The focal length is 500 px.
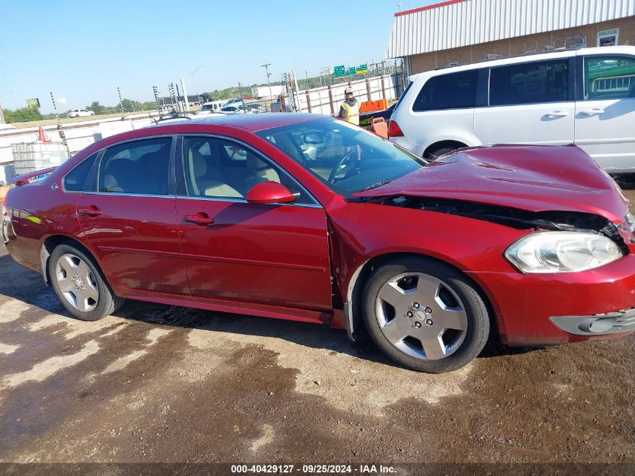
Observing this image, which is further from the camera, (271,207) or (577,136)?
(577,136)

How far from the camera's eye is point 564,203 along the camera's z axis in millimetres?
2647

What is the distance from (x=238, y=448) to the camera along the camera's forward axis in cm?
262

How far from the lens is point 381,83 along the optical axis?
1088 inches

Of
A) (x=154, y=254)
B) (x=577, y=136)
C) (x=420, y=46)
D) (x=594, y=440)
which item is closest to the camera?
(x=594, y=440)

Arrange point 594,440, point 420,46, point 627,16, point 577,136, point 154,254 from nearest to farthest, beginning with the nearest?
1. point 594,440
2. point 154,254
3. point 577,136
4. point 627,16
5. point 420,46

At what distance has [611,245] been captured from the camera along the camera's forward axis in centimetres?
260

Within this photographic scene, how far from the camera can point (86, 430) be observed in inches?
116

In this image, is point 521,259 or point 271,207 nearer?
point 521,259

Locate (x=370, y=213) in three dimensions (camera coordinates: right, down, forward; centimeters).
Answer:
(31, -14, 296)

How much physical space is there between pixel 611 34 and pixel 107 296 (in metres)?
19.6

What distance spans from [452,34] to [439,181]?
61.9ft

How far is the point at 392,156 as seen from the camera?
3.95 meters

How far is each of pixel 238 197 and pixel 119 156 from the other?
1.33 m

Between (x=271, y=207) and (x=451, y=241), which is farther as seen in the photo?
(x=271, y=207)

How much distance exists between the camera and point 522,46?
1919cm

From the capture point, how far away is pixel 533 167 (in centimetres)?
338

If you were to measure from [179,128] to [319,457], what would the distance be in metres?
2.54

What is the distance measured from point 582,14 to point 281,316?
61.8 feet

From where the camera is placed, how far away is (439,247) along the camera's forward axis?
271 centimetres

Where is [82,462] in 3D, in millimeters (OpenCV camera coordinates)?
(-1266, 1207, 2685)

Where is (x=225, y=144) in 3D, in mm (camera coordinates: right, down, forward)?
(-664, -673, 3595)

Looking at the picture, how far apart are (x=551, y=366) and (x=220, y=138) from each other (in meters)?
2.63
